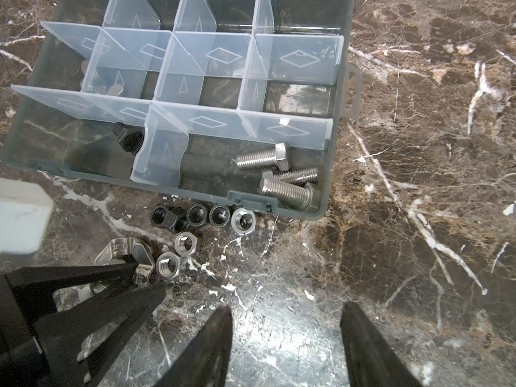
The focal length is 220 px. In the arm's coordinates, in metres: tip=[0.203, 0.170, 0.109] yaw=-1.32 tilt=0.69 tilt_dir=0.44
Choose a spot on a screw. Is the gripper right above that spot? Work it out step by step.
Screw: at (256, 160)
Spot straight below the gripper: (303, 277)
Error right in the picture ~ -0.039 m
Error up in the picture ~ 0.097 m
Picture right, in the arm's axes = (cos(yaw), sin(yaw)) = (cos(-1.32), sin(-1.32)) = (0.248, -0.969)
Picture up, in the arm's axes = (-sin(yaw), cos(yaw)) = (0.969, 0.248)
Move = error right * picture right + error up * picture up = -0.039 * (0.248, -0.969) + 0.097 * (0.969, 0.248) = (0.084, 0.062) m
New position = tip + move = (0.203, 0.170) + (0.084, 0.062) = (0.287, 0.232) m
Distance to move = sqrt(0.084**2 + 0.062**2) = 0.104 m
Lined up (within 0.02 m)? 0.104 >= 0.02, so no
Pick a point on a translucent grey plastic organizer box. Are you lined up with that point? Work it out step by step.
Translucent grey plastic organizer box: at (231, 74)
Spot straight below the gripper: (303, 277)
Error right in the picture ~ -0.072 m
Error up in the picture ~ 0.191 m
Picture right, in the arm's axes = (cos(yaw), sin(yaw)) = (cos(-1.32), sin(-1.32)) = (0.248, -0.969)
Picture up, in the arm's axes = (-sin(yaw), cos(yaw)) = (0.969, 0.248)
Move = error right * picture right + error up * picture up = -0.072 * (0.248, -0.969) + 0.191 * (0.969, 0.248) = (0.167, 0.117) m
New position = tip + move = (0.203, 0.170) + (0.167, 0.117) = (0.370, 0.287) m
Distance to move = sqrt(0.167**2 + 0.117**2) = 0.204 m
Lined up (within 0.02 m)? 0.204 >= 0.02, so no
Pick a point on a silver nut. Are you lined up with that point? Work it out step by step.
Silver nut: at (185, 241)
Spot straight below the gripper: (303, 277)
Error right in the picture ~ -0.113 m
Error up in the picture ~ 0.030 m
Picture right, in the arm's axes = (cos(yaw), sin(yaw)) = (cos(-1.32), sin(-1.32)) = (0.248, -0.969)
Picture up, in the arm's axes = (-sin(yaw), cos(yaw)) = (0.969, 0.248)
Move = error right * picture right + error up * picture up = -0.113 * (0.248, -0.969) + 0.030 * (0.969, 0.248) = (0.001, 0.117) m
New position = tip + move = (0.203, 0.170) + (0.001, 0.117) = (0.204, 0.287) m
Distance to move = sqrt(0.001**2 + 0.117**2) = 0.117 m
Lined up (within 0.02 m)? 0.117 >= 0.02, so no
